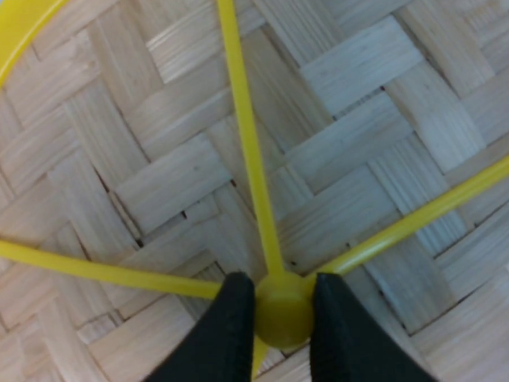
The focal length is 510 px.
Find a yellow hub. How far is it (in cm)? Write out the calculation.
Pixel: (284, 305)
Opposite edges: (284, 273), (284, 349)
Span in pixels = 349 - 273 = 76 px
Actual span ≈ 1.7 cm
Depth = focal length · actual span / span in pixels = 510 · 1.7 / 76 = 11.4 cm
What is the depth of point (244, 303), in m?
0.10
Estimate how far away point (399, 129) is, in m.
0.12
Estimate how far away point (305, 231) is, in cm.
12.4
